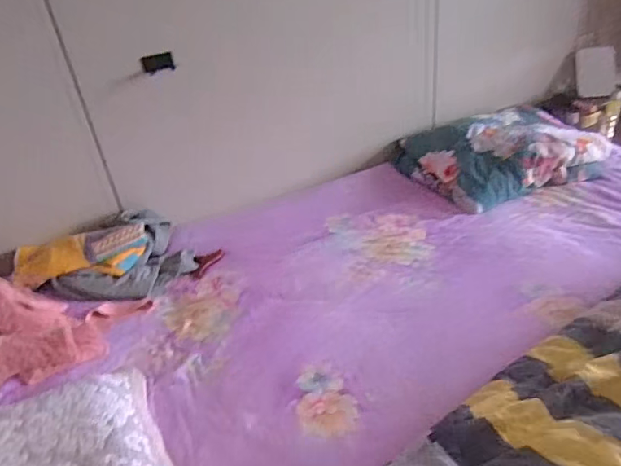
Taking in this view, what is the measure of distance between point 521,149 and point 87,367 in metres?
1.37

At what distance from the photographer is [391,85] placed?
178.1 cm

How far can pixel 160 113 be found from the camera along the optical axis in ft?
4.76

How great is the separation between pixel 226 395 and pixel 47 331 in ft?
1.68

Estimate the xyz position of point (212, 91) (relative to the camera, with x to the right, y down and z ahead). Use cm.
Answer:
(-30.6, -44.2, 152.2)

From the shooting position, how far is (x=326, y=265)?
1.36m

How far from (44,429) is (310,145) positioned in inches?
47.45

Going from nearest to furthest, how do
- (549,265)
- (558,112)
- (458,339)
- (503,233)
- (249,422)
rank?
(249,422), (458,339), (549,265), (503,233), (558,112)

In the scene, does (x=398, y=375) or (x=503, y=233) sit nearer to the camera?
(x=398, y=375)

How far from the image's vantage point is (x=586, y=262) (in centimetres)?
125.0

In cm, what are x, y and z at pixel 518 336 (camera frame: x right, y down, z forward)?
(45.3, 22.5, 106.2)

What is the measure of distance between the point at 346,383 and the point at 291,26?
1.15m

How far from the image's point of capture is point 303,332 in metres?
1.15

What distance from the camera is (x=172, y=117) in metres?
1.48

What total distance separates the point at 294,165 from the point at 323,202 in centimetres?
19.8

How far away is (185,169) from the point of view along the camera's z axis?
5.070 feet

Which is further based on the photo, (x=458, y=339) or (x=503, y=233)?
(x=503, y=233)

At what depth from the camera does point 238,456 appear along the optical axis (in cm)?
89.4

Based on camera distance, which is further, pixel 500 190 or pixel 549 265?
pixel 500 190

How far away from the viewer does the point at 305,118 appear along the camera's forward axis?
1720 millimetres

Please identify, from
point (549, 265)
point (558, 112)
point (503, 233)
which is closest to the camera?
point (549, 265)

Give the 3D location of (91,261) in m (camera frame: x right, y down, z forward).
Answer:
(-0.615, 0.081, 1.364)

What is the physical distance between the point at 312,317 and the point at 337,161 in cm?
78.6
